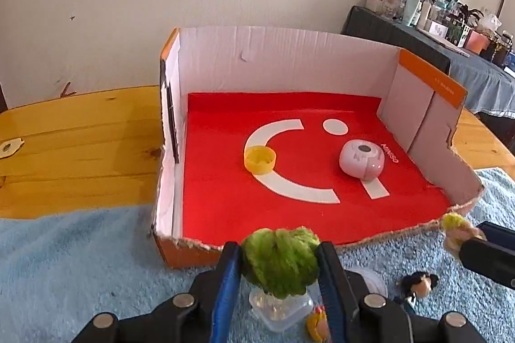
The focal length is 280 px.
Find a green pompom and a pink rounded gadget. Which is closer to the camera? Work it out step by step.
Green pompom: pixel (281, 264), depth ≈ 10.4 cm
Pink rounded gadget: pixel (361, 160), depth ≈ 25.7 cm
Comparison: 10.4 < 25.7
Closer: green pompom
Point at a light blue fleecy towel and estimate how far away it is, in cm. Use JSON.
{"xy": [59, 282], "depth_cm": 14.9}
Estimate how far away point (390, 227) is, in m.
0.224
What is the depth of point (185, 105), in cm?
30.5
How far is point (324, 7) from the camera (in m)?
1.129
